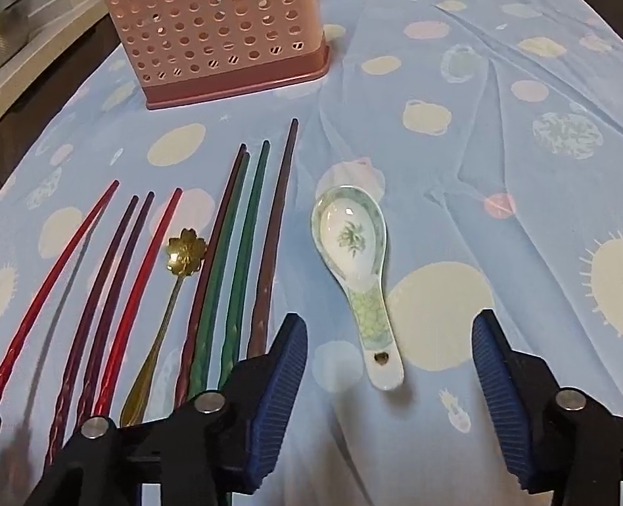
Question: Depth check: is point <122, 441> in front of point <373, 201> from the camera's point of view? Answer yes or no.
Answer: yes

Question: Determine whether point <601, 153> is positioned at a distance of less than 40 cm from the camera. Answer yes or no.
Answer: yes

Question: Answer this for the image: point <407, 128> closer to the camera than the ceramic soup spoon at <357, 253>? Answer yes or no.
Answer: no

Question: Which is nearest the camera out of point <621, 292> and point <160, 291>? Answer in a sentence.
Answer: Weighing point <621, 292> against point <160, 291> for camera distance, the nearer is point <621, 292>.

Question: Depth to point <171, 230>, please. Answer in a sentence.
Answer: In camera coordinates, point <171, 230> has a depth of 25.1 cm.

Question: how far is it the ceramic soup spoon at <357, 253> to point <171, 230>
Answer in a sentence.
Answer: Taking depth into account, the ceramic soup spoon at <357, 253> and point <171, 230> are 12.3 cm apart.

